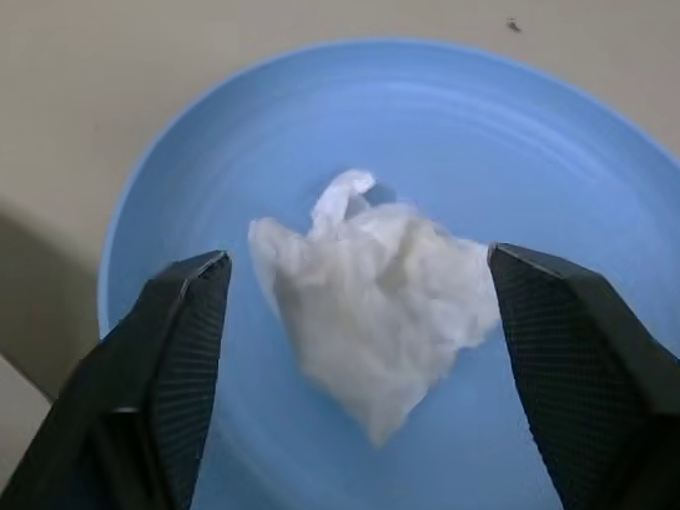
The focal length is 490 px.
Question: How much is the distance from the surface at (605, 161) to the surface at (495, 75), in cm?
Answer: approx. 5.6 centimeters

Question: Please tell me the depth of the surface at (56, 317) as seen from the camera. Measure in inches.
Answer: approx. 5.7 inches

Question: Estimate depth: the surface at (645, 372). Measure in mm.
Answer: approx. 63 millimeters

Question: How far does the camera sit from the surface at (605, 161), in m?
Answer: approx. 0.201 meters

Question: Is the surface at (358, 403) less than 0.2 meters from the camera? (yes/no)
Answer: yes

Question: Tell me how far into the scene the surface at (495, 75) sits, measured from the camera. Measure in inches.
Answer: approx. 8.1 inches

